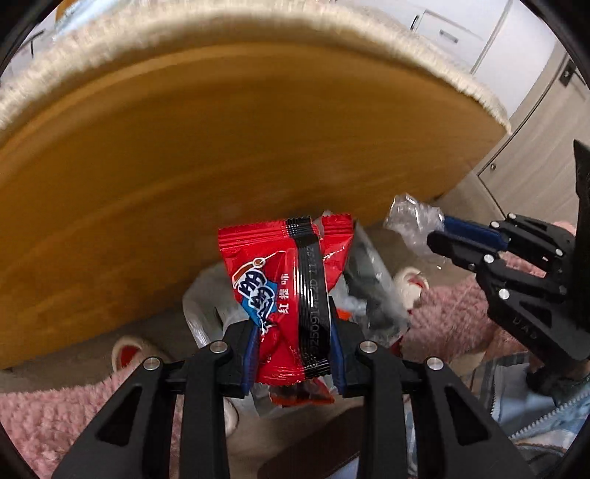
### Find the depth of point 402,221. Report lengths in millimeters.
Depth: 137 mm.

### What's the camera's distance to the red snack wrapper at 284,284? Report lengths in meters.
0.094 m, roughly.

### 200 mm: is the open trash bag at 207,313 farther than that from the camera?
Yes

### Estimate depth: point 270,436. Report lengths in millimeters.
306 mm from the camera.

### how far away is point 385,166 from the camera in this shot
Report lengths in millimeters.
Approximately 262 mm.

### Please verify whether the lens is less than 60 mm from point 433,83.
No

